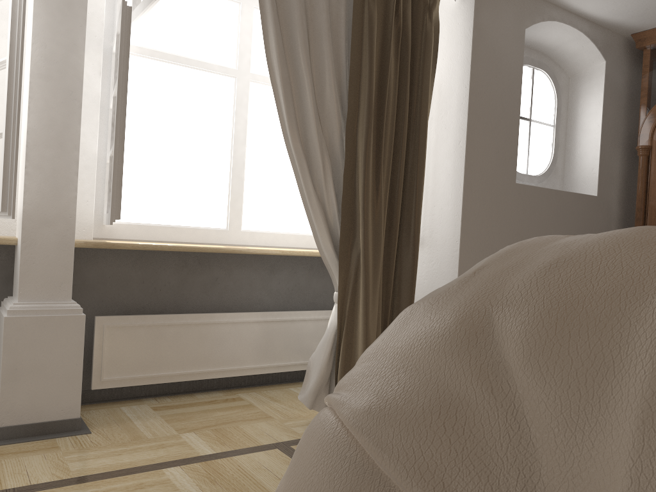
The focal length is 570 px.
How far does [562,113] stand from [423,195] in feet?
4.35

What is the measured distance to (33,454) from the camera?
2.13m

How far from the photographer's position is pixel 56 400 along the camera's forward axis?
92.1 inches

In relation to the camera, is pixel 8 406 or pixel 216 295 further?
pixel 216 295

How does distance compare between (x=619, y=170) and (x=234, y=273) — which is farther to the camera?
(x=619, y=170)

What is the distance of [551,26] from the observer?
11.0 ft

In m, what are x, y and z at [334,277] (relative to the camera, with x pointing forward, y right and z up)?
(2.77, 0.03, -0.15)

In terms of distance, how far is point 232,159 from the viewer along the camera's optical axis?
3.29 metres

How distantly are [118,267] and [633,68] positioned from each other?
11.3 ft

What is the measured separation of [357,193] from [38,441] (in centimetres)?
170

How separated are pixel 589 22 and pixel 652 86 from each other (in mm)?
584

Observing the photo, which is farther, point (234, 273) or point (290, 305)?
point (290, 305)

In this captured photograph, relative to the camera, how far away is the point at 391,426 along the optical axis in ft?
1.26

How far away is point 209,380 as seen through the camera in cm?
315

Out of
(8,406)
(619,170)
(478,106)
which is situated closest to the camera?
(8,406)

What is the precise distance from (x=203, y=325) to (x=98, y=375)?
0.56 m

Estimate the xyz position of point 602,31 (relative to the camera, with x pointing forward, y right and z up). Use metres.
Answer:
(3.56, 1.72, 1.34)

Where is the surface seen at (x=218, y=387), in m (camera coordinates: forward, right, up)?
(3.18, -0.61, -0.79)

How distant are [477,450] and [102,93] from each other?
2.96m

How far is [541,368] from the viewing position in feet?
1.17

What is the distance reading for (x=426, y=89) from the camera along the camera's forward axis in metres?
2.86

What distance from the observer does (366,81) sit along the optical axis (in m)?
2.64

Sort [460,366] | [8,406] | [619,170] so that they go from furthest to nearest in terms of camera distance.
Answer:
[619,170]
[8,406]
[460,366]
